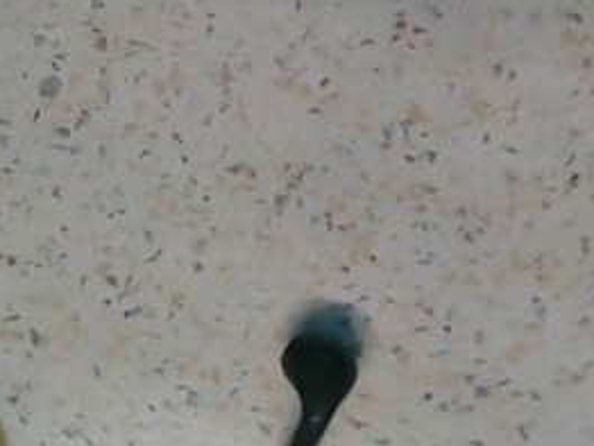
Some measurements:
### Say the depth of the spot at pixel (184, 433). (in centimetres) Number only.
20.4

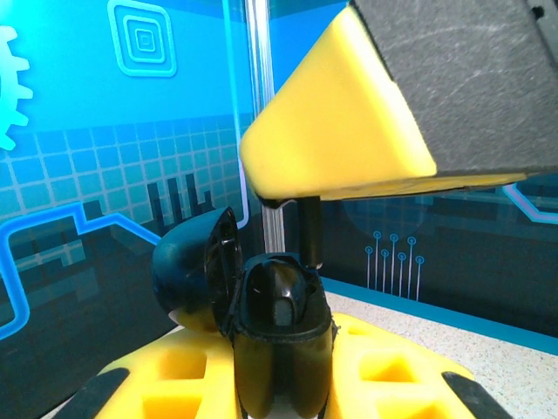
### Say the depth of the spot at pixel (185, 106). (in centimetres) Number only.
65.0

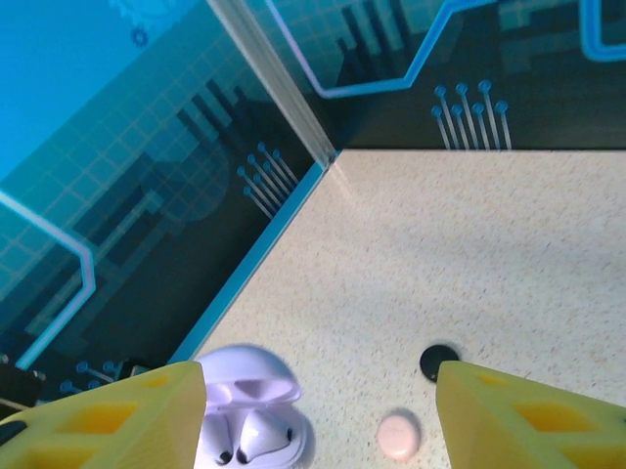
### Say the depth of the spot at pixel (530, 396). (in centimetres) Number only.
7.1

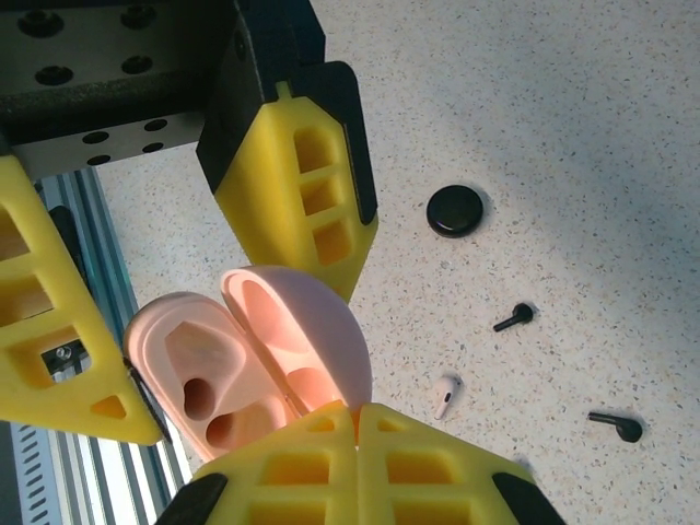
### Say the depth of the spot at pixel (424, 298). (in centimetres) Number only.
36.9

